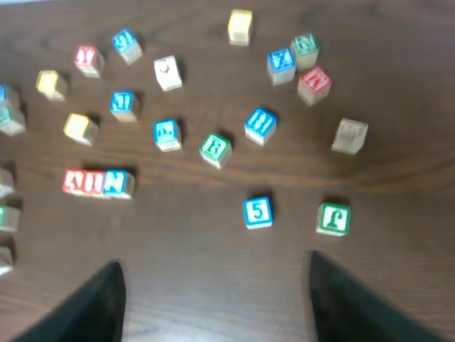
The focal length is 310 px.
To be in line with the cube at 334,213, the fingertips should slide 14.0 centimetres right.
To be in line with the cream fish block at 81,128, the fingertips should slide 18.2 centimetres left.
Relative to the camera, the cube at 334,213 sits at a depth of 34.2 centimetres.
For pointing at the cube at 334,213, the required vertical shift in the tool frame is down.
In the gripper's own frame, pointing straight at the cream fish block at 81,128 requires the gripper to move down.
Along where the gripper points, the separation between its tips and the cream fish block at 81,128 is 34.7 centimetres.
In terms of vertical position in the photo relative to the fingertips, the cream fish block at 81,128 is further up.
